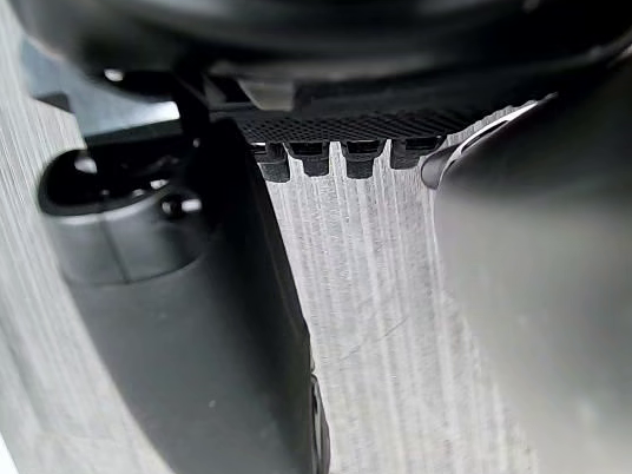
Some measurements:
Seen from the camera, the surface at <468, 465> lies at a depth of 75 cm.
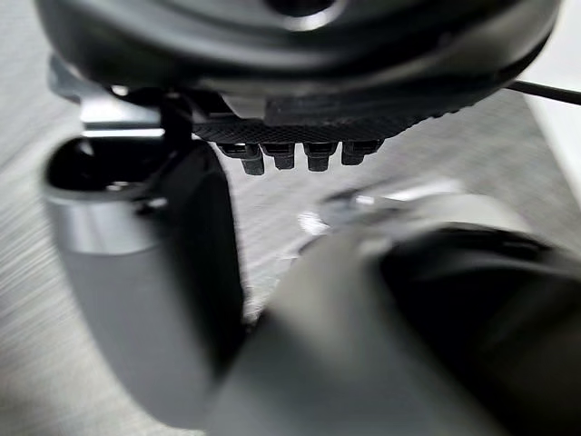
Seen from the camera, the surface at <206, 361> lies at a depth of 7 cm.
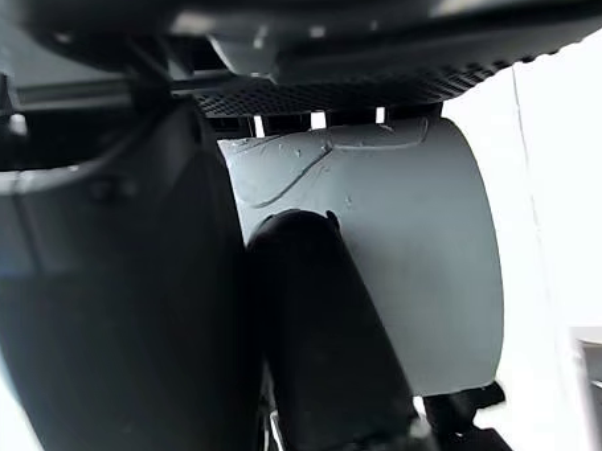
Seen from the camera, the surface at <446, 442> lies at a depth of 10 cm.
